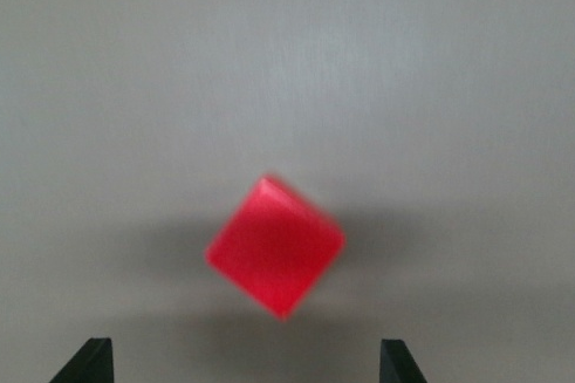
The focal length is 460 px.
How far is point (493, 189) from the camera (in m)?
0.25
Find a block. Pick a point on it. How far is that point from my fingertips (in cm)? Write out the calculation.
Where the fingertips would meet: at (248, 350), depth ≈ 16.4 cm
Block: at (275, 246), depth ≈ 20.9 cm
Forward = object depth − fingertip depth = 20.9 − 16.4 = 4.5 cm
Right of the fingertips ≈ 1.0 cm
Down from the fingertips ≈ -3.1 cm
Total distance = √(forward² + right² + down²) = √(4.5² + 1.0² + (-3.1)²) = 5.6 cm
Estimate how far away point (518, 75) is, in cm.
24.5
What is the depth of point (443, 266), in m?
0.25
